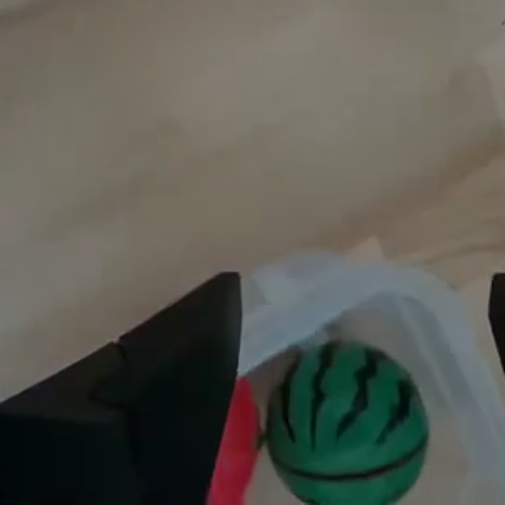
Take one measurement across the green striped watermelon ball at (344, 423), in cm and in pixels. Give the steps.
Physical size ≈ 5.7 cm
Edge pixels: (267, 423), (427, 423)
Size in the image = 427 - 267 = 160 px
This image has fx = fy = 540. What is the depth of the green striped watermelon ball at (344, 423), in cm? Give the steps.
Distance = focal length · physical size / size in the image = 540 · 5.7 / 160 = 19.2 cm
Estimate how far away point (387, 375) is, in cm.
18.9
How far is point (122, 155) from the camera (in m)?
0.198
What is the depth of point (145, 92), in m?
0.195
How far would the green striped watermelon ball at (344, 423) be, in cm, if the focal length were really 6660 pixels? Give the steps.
Distance = focal length · physical size / size in the image = 6660 · 5.7 / 160 = 237.3 cm
